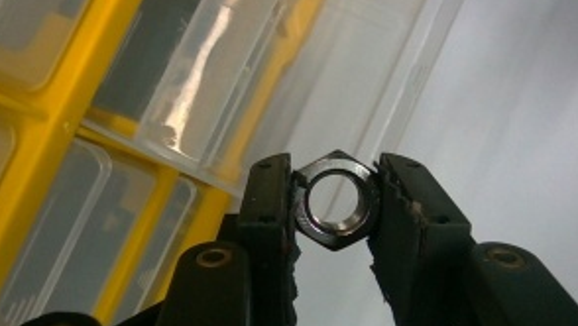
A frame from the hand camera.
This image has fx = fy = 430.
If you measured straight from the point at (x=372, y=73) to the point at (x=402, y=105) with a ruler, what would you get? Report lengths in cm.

The distance is about 3.4 centimetres.

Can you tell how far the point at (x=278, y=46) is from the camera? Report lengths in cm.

Maybe 31.8 centimetres.

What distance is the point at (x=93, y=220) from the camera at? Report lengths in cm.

Estimated at 17.9 centimetres.

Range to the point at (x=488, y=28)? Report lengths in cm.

The camera is 33.5 centimetres from the point at (x=488, y=28).

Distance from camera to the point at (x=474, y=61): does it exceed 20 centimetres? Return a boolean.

True

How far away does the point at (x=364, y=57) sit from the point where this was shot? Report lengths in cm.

It's roughly 34.0 centimetres from the lens.

